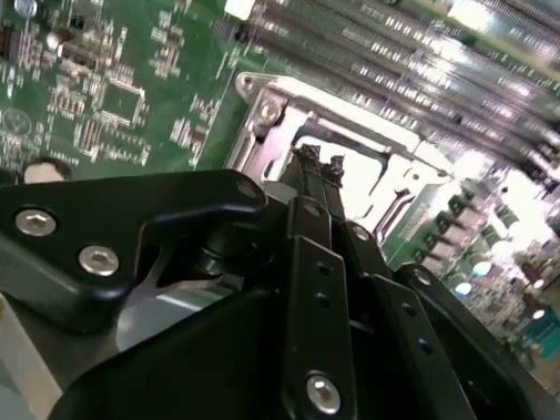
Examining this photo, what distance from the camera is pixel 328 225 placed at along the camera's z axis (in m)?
0.118

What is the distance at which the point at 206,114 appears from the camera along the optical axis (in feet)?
0.607

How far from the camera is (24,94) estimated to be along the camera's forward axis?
18.2 cm

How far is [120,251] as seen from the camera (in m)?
0.075

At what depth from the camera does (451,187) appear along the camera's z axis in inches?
7.91

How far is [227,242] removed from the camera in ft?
0.355

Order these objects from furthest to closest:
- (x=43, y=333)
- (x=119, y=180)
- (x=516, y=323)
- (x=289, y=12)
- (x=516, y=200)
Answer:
(x=516, y=323) → (x=516, y=200) → (x=289, y=12) → (x=119, y=180) → (x=43, y=333)

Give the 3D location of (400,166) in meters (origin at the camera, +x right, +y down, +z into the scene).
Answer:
(0.052, -0.019, 0.190)

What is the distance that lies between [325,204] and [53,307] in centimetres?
8.4

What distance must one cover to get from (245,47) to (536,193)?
0.146 m

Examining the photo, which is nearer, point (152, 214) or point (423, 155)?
point (152, 214)

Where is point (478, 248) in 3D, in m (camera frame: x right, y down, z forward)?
(0.098, 0.019, 0.218)

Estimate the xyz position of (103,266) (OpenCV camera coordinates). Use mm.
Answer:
(-28, 9, 70)

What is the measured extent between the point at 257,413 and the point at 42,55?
0.170m

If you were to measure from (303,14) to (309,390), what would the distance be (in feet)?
0.454

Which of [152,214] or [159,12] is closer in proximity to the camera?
[152,214]

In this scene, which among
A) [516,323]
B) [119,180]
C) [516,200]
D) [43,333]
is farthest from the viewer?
[516,323]

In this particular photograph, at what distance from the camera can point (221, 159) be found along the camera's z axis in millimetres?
195

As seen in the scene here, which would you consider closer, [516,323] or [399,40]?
[399,40]

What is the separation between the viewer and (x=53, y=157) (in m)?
0.197

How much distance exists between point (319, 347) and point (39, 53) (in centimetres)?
16.8

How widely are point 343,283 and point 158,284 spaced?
0.134 feet

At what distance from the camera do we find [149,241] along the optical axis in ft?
0.288
